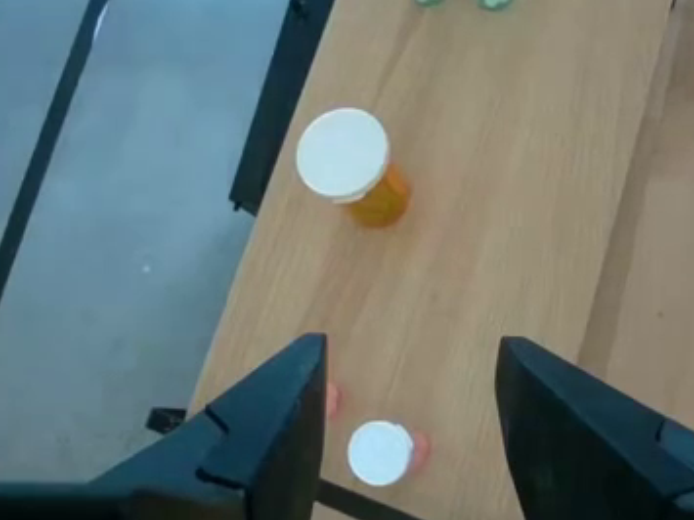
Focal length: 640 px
Which is farther out, the pink-red bottle at pixel (382, 456) or the spot at pixel (487, 208)? Answer in a sentence.
Answer: Of the pink-red bottle at pixel (382, 456) and the spot at pixel (487, 208), the camera is farther from the spot at pixel (487, 208).
Tell me the distance from the camera to the spot at pixel (30, 305). In metres, please. Answer in a sentence.
Answer: The camera's distance to the spot at pixel (30, 305) comes out to 1.53 m.
Order the spot at pixel (20, 145) and the spot at pixel (659, 208) by distance to the camera: which is closest? Answer in a sentence.
Answer: In the depth comparison of the spot at pixel (20, 145) and the spot at pixel (659, 208), the closer one is the spot at pixel (659, 208).
Estimate how far from the lens the spot at pixel (83, 147) is. In metres, please. Answer in a sentence.
Answer: The spot at pixel (83, 147) has a depth from the camera of 1.61 m.
